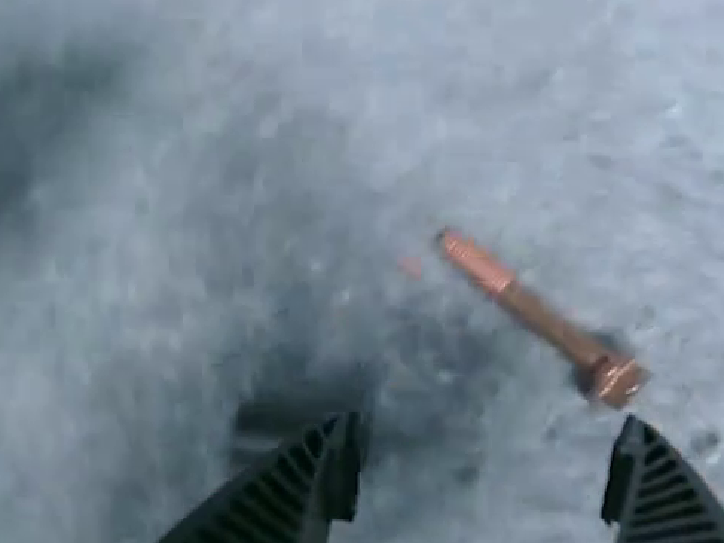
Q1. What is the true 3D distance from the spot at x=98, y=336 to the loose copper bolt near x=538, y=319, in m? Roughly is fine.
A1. 0.13 meters

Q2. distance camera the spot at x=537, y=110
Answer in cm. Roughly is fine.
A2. 24 centimeters

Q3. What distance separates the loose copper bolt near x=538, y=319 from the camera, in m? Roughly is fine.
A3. 0.19 meters

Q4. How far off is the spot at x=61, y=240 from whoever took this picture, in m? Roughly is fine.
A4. 0.22 meters

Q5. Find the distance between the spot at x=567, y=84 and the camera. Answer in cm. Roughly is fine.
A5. 24 centimeters

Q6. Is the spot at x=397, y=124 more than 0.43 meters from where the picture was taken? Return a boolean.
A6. false

